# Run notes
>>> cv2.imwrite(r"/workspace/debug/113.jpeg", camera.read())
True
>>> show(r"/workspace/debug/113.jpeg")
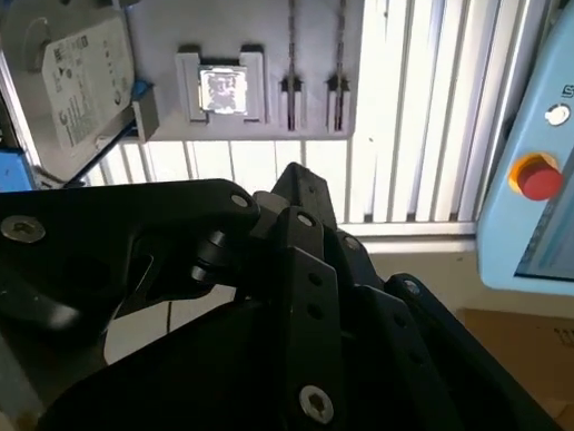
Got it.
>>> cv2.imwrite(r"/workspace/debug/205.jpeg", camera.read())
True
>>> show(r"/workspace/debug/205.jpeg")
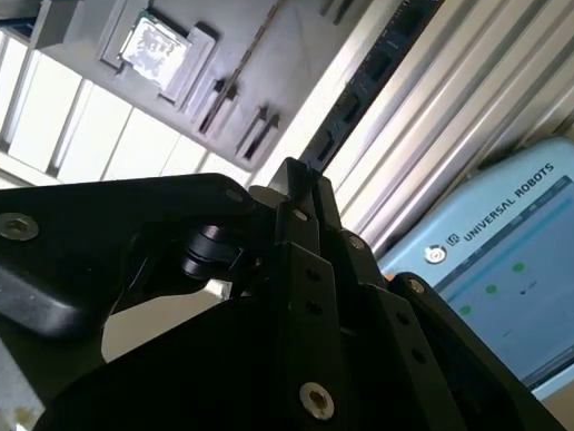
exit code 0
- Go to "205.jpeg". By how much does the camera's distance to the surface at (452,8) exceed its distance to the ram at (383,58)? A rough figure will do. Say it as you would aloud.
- one hundred forty-seven millimetres
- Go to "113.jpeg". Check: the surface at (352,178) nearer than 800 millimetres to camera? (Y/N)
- Y
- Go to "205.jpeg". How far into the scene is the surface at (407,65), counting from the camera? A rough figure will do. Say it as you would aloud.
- three hundred seven millimetres
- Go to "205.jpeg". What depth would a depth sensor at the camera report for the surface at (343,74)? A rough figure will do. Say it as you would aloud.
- three hundred nine millimetres
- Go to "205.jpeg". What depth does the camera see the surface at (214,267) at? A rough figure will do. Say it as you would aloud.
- one hundred six millimetres
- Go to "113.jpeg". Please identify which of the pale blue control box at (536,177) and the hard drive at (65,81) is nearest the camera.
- the hard drive
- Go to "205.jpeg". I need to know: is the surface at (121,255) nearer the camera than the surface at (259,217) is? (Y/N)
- Y
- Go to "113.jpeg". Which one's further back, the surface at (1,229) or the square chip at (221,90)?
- the square chip at (221,90)
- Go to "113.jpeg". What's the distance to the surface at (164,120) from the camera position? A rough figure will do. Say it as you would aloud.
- three hundred fifty-six millimetres
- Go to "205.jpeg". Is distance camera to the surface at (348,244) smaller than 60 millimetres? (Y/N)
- N
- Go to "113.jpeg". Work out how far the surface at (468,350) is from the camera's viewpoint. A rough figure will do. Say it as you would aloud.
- ninety-eight millimetres
